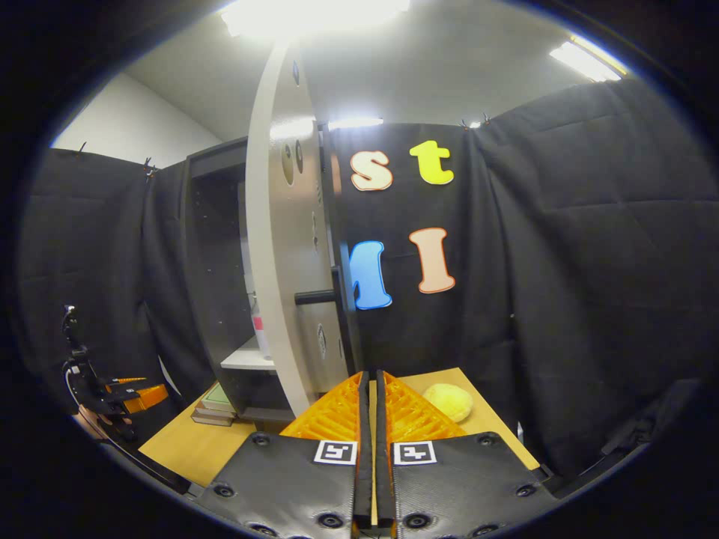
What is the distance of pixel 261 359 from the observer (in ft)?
2.116

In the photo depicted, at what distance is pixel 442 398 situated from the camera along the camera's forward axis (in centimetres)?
59.9

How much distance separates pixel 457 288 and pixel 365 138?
0.937 metres

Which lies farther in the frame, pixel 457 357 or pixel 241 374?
pixel 457 357

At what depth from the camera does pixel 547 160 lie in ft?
2.116

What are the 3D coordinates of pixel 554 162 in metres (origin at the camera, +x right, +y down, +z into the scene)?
(0.758, -0.490, 0.616)

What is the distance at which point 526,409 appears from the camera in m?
0.725

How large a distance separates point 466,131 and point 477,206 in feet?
1.774

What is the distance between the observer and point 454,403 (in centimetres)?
57.3

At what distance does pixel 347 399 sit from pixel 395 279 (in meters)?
0.920

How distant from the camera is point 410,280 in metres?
1.009

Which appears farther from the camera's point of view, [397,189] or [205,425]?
[397,189]

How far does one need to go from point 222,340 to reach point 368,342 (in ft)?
1.976

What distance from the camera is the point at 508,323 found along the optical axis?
911mm

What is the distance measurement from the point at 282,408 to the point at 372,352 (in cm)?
47.8

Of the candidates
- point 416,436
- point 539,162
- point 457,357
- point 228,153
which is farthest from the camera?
point 457,357

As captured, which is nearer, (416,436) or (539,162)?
(416,436)

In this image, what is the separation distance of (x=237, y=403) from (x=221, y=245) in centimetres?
61.7

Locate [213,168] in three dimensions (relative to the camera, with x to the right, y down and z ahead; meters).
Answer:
(-0.410, -0.320, 0.519)

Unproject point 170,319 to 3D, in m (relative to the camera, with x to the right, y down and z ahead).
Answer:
(-0.979, 0.278, 0.923)

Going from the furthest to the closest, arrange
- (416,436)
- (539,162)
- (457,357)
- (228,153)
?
1. (457,357)
2. (539,162)
3. (228,153)
4. (416,436)

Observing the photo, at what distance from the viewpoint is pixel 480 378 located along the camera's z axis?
0.968m

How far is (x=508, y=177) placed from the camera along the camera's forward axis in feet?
2.790
